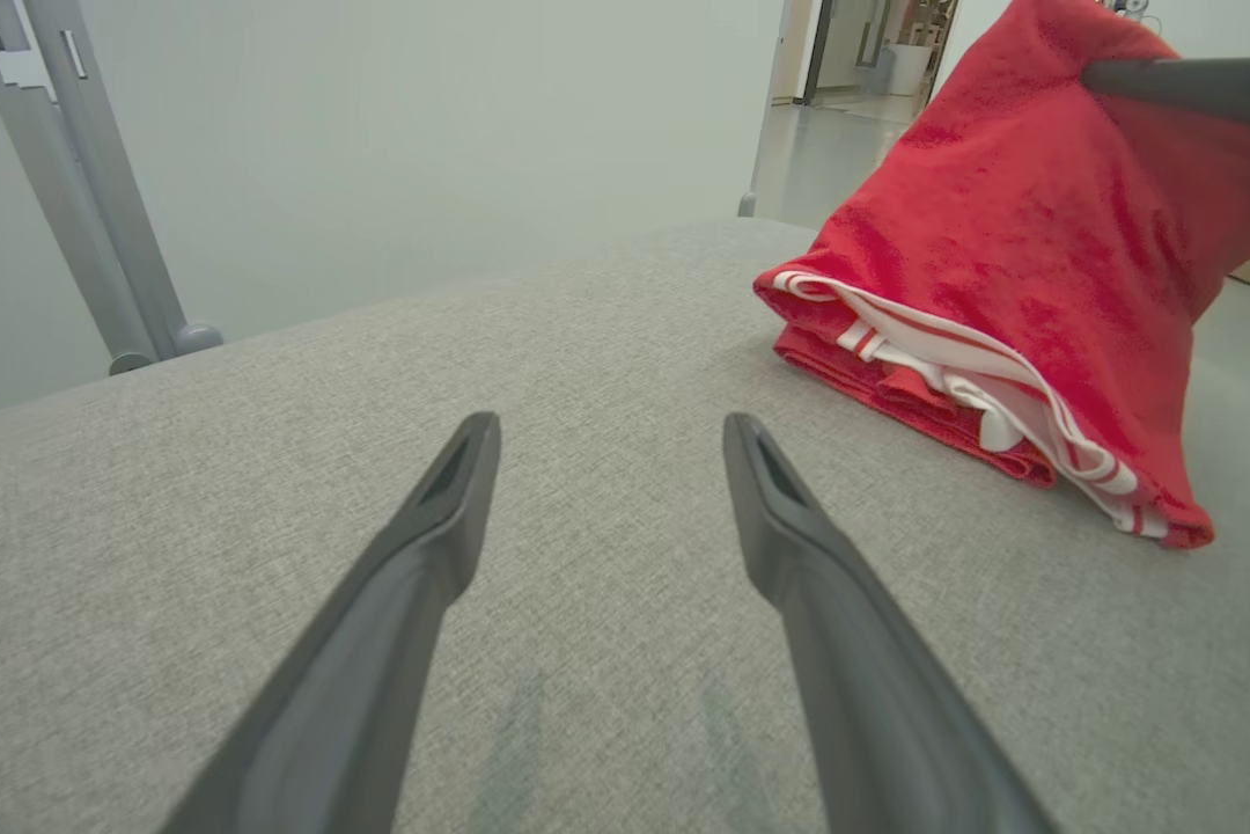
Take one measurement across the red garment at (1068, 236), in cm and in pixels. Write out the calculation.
Real size ≈ 18.6 cm
Opposite edges: (964, 450), (1163, 42)
Size in pixels = √((1163 - 964)² + (450 - 42)²) = 454 px
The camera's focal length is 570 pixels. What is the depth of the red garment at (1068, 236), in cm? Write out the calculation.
Distance = focal length · real size / size in pixels = 570 · 18.6 / 454 = 23.4 cm
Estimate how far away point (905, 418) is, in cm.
25.2
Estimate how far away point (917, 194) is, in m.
0.257
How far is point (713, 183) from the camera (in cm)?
102.1
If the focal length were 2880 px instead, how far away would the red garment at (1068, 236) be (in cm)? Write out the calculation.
Distance = focal length · real size / size in pixels = 2880 · 18.6 / 454 = 118.0 cm
